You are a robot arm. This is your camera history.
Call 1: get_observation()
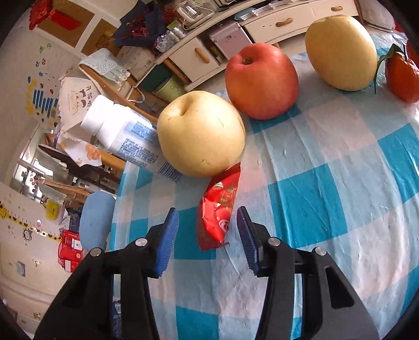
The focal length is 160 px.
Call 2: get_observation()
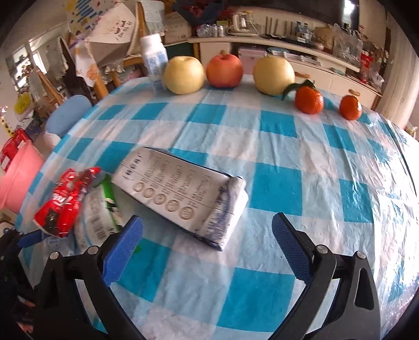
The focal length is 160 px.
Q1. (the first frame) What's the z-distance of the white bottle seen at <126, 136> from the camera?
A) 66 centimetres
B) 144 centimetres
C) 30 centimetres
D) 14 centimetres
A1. D

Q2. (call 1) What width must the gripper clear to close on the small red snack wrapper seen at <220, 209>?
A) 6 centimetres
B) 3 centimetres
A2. B

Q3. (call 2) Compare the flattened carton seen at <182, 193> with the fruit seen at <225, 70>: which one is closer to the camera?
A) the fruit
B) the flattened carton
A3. B

